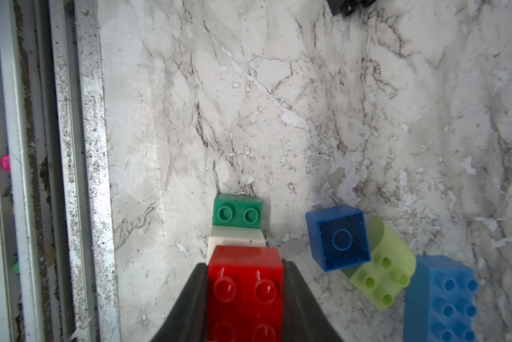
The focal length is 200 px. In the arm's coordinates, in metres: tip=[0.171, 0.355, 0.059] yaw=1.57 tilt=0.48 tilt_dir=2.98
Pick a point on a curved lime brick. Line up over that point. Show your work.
Curved lime brick: pixel (382, 276)
Where the gripper would land: (240, 276)
Offset right in the picture ≈ 0.097 m
Offset up in the picture ≈ -0.020 m
Picture right, in the arm's axes = (cos(yaw), sin(yaw)) = (cos(1.57), sin(1.57)) = (0.001, 1.000)
Picture up, in the arm's axes = (-sin(yaw), cos(yaw)) = (-1.000, 0.001)
Move = offset right * picture right + offset up * picture up = 0.097 * (0.001, 1.000) + (-0.020) * (-1.000, 0.001) = (0.020, 0.097) m
Goal = tip + move = (0.171, 0.355) + (0.020, 0.097) = (0.191, 0.452) m
Length of the move = sqrt(0.020^2 + 0.097^2) = 0.099 m
Lined up already (within 0.02 m)? 0.099 >= 0.02, so no
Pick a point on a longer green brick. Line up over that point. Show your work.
Longer green brick: pixel (237, 209)
Where the gripper would land: (240, 276)
Offset right in the picture ≈ 0.000 m
Offset up in the picture ≈ 0.022 m
Picture right, in the arm's axes = (cos(yaw), sin(yaw)) = (cos(1.57), sin(1.57)) = (0.001, 1.000)
Picture up, in the arm's axes = (-sin(yaw), cos(yaw)) = (-1.000, 0.001)
Move = offset right * picture right + offset up * picture up = 0.000 * (0.001, 1.000) + 0.022 * (-1.000, 0.001) = (-0.022, 0.000) m
Goal = tip + move = (0.171, 0.355) + (-0.022, 0.000) = (0.149, 0.355) m
Length of the move = sqrt((-0.022)^2 + 0.000^2) = 0.022 m
Lined up already (within 0.02 m)? 0.022 >= 0.02, so no
